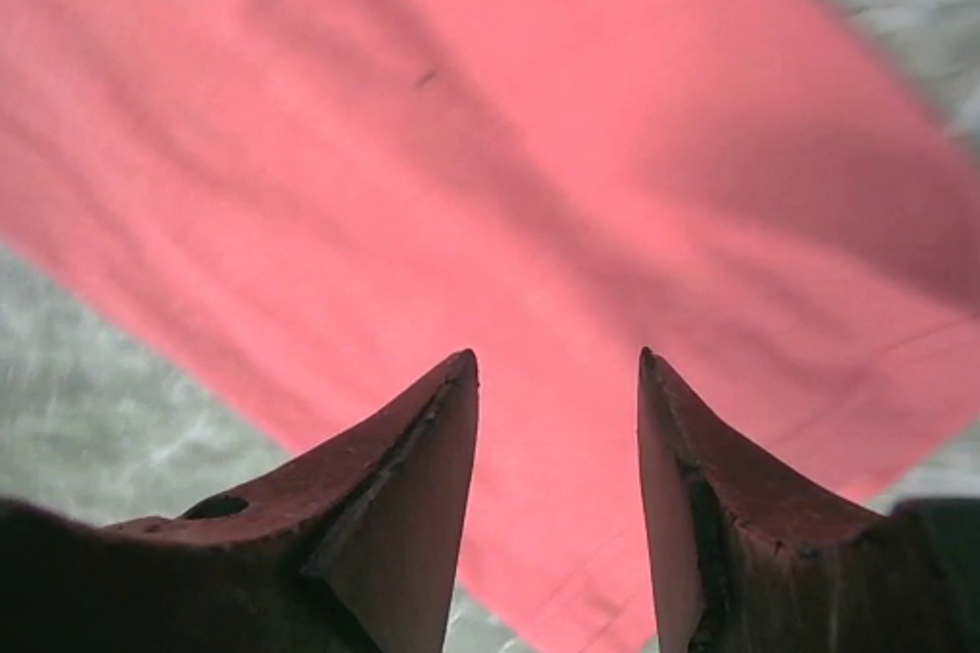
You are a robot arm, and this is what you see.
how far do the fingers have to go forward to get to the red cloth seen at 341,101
around 3.7 in
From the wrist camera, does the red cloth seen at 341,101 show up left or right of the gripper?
left
